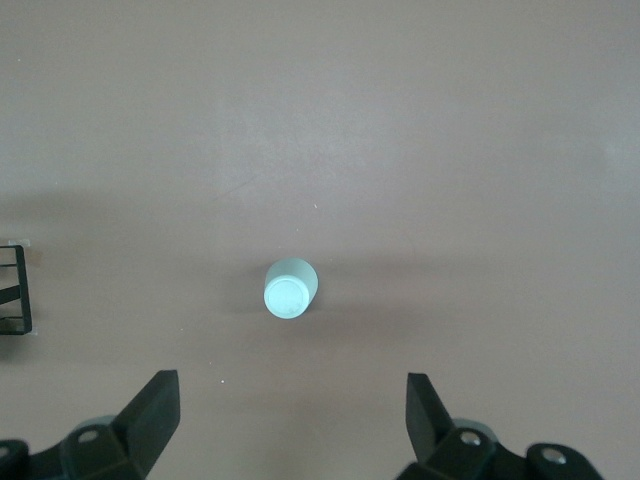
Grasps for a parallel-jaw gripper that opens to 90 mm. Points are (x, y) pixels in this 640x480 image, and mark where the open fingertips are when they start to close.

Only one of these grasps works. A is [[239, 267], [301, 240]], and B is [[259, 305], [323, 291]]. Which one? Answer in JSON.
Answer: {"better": "B", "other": "misses"}

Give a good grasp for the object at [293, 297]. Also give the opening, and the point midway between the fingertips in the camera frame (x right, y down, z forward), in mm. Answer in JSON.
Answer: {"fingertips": [[261, 278], [317, 297]], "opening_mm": 78, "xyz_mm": [-43, 61, 509]}

